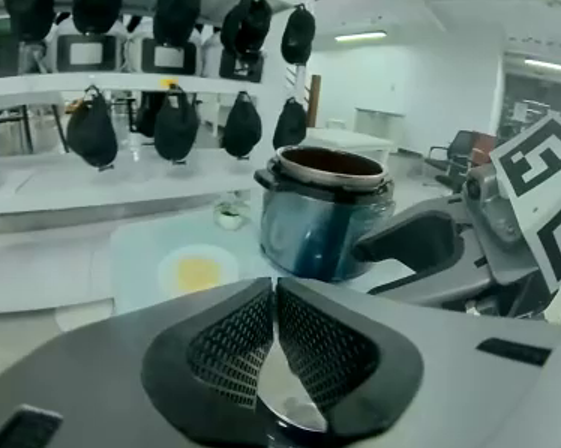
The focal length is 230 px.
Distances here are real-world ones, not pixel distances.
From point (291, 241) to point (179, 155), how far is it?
22.54 inches

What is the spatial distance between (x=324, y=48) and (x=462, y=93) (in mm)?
3162

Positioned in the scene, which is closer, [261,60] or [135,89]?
[135,89]

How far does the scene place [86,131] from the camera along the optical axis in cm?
47.4

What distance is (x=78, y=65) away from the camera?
516 mm

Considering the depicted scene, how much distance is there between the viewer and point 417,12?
244.1cm

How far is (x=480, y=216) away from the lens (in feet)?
0.466

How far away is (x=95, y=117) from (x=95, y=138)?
60mm

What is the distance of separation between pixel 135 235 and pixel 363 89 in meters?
4.914

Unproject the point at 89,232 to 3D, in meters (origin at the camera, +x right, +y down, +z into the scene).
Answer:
(-1.104, 0.110, 1.108)

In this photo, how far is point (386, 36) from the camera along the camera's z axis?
127.03 inches

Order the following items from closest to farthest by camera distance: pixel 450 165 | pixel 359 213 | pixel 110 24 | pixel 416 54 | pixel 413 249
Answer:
pixel 413 249
pixel 359 213
pixel 110 24
pixel 450 165
pixel 416 54

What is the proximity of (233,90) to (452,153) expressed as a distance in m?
3.464

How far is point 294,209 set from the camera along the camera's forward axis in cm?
37.6

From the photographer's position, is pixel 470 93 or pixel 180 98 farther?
pixel 470 93

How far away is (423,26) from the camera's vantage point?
8.817ft

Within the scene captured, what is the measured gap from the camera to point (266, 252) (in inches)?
18.38

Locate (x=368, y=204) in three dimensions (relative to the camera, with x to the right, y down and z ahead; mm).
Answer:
(135, -26, 340)

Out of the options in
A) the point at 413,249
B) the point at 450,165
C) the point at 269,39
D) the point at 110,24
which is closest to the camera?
the point at 413,249

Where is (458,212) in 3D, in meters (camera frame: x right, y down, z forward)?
(0.151, -0.003, 0.168)

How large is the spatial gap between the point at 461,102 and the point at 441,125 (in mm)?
516

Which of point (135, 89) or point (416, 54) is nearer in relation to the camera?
point (135, 89)

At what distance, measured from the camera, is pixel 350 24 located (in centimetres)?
343.2
